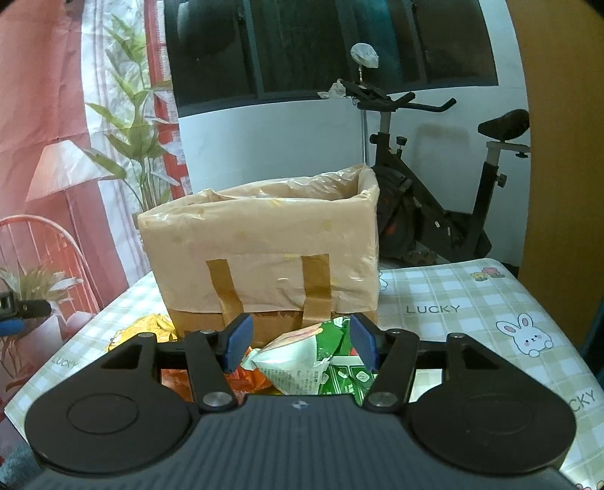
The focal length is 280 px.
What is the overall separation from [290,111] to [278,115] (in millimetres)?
78

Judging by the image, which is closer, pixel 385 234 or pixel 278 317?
pixel 278 317

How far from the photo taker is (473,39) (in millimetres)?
867

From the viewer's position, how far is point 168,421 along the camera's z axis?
0.148 ft

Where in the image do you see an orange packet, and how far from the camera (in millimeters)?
(249, 378), 240 millimeters

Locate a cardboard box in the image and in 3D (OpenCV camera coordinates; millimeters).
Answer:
[264,248], at (-35, -1, 285)

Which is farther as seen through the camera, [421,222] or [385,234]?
[385,234]

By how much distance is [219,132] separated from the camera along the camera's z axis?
119.5 cm

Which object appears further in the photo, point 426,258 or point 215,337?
point 426,258

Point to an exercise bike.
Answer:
[434, 196]

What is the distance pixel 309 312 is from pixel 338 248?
7.4cm

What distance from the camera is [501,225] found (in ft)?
3.499

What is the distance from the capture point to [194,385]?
0.200 feet

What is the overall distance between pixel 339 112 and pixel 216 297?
5.017 feet

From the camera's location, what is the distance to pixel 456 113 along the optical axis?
1.099m

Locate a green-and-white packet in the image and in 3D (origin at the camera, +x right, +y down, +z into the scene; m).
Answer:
(302, 362), at (0.002, 0.092, 0.216)

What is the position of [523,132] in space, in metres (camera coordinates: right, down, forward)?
(0.811, -0.423, 0.711)

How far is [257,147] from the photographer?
1321mm

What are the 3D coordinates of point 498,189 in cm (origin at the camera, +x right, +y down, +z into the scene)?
(91.1, -27.7, 103.3)

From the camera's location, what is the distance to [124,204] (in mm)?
674

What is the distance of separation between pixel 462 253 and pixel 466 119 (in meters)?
0.644
